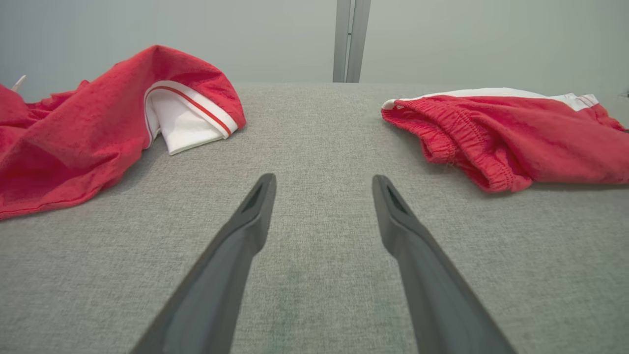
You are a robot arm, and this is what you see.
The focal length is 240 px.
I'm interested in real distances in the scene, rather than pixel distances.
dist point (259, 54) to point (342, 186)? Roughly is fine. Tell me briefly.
57 centimeters or so.
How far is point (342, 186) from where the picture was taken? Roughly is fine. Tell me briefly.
Roughly 19 centimeters.
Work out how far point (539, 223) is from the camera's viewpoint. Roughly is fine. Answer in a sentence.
I'd estimate 17 centimeters.
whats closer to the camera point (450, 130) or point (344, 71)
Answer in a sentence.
That would be point (450, 130).
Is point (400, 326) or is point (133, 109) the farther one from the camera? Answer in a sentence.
I think point (133, 109).
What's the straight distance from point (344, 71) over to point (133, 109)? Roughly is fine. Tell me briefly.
About 58 centimeters apart.
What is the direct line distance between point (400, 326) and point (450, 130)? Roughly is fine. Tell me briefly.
About 15 centimeters apart.
